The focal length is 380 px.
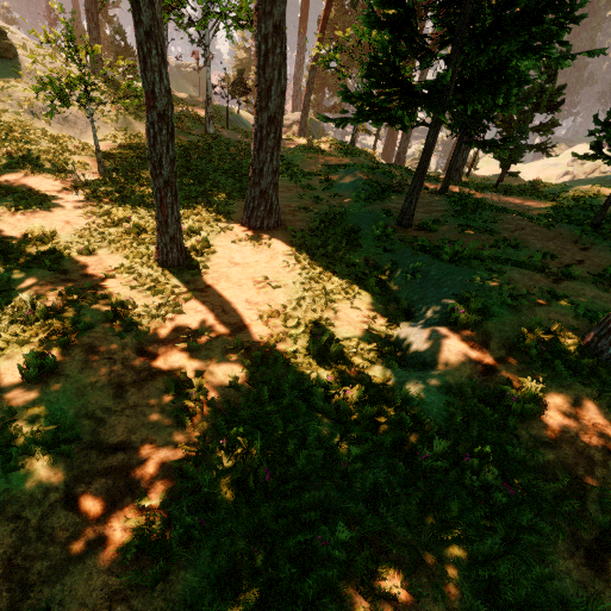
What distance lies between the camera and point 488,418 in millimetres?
5970

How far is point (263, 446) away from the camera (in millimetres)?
5406

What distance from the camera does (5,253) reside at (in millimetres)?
9377

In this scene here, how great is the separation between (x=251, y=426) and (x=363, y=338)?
3.44 meters

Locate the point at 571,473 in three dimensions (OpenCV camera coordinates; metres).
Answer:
(3.64, 2.32, 5.33)

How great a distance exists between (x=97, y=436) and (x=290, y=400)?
116 inches

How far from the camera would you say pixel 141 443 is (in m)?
5.38

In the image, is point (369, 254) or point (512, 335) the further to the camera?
point (369, 254)

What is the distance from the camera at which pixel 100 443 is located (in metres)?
5.31

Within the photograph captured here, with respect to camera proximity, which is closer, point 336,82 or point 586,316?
point 586,316

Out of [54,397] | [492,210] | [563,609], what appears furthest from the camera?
[492,210]

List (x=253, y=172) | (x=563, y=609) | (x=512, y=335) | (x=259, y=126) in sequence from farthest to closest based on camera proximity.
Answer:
(x=253, y=172) → (x=259, y=126) → (x=512, y=335) → (x=563, y=609)

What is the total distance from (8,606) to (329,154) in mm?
23420

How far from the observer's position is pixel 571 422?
5960 mm

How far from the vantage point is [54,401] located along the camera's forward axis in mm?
5825

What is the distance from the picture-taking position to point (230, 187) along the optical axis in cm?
1702

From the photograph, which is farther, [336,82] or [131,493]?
[336,82]

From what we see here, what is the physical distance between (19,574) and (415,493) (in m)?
4.76

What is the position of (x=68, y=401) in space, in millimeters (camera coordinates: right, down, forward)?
(-3803, 1545, 5866)

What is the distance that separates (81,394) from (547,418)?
742cm

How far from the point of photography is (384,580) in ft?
13.9

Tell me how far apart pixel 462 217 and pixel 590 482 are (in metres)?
11.7

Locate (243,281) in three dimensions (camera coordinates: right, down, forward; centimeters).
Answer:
(-162, -61, 980)
